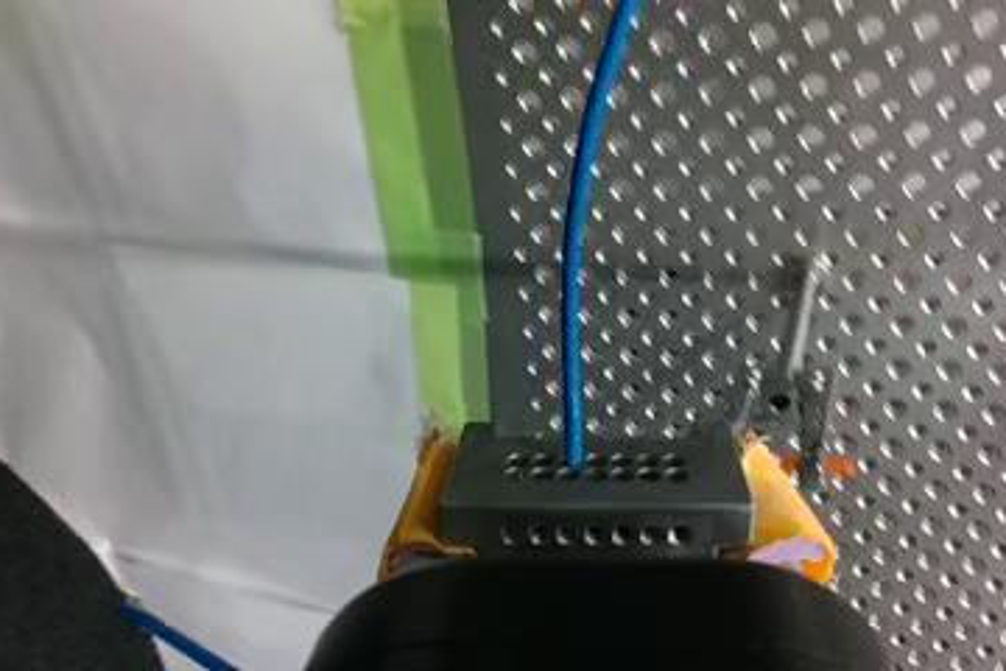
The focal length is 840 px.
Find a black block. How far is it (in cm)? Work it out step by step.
Position in the image: (596, 485)
Opposite edges: (445, 490), (747, 490)
Span in pixels = 747 − 445 = 302 px
Actual span ≈ 4.0 cm
Distance from the camera = focal length × actual span / span in pixels = 840 × 4.0 / 302 = 11.1 cm
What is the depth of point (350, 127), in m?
0.399
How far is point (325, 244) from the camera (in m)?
0.432
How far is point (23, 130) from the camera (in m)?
0.466
